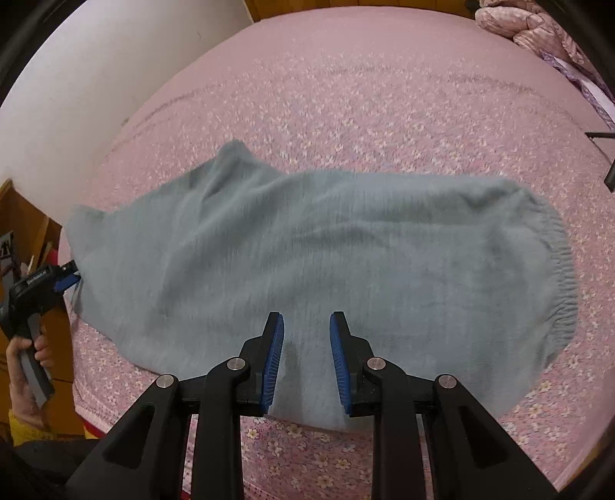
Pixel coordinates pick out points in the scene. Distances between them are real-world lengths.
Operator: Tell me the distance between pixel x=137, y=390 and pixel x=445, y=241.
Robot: 26.8 cm
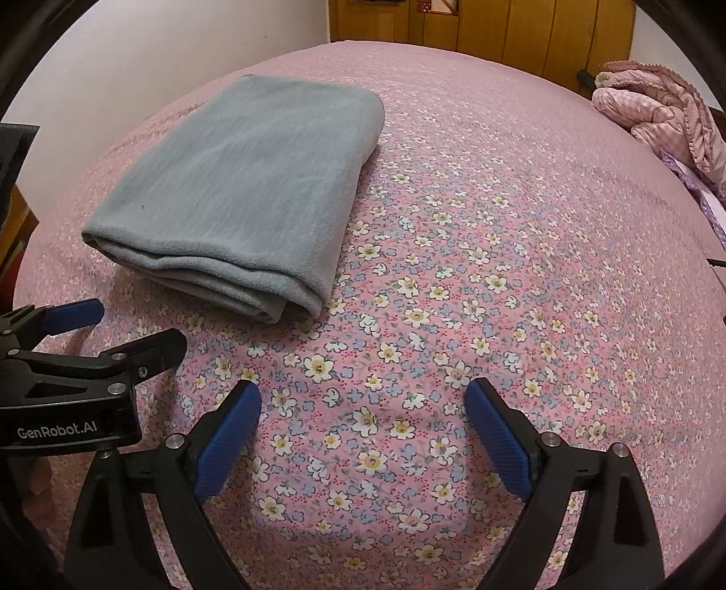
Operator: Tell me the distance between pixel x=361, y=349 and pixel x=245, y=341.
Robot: 4.9 cm
